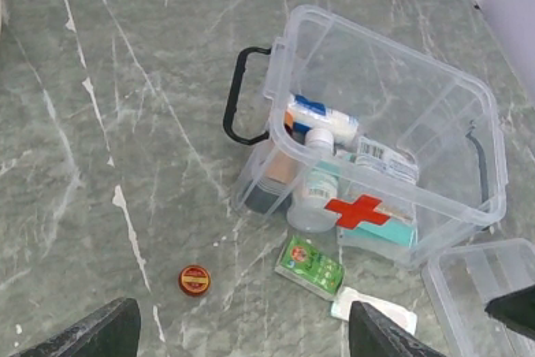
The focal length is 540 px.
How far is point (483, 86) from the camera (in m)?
0.510
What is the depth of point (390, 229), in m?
0.499
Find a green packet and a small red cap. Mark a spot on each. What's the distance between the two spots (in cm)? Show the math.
Green packet: at (303, 263), depth ≈ 47.7 cm
Small red cap: at (193, 279), depth ≈ 44.8 cm
Offset across the image ≈ 9.4 cm
Depth offset = 47.7 - 44.8 = 2.9 cm
Distance = √(offset across the image² + depth offset²) = √(9.4² + 2.9²) = 9.8 cm
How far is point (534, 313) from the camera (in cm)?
41.1
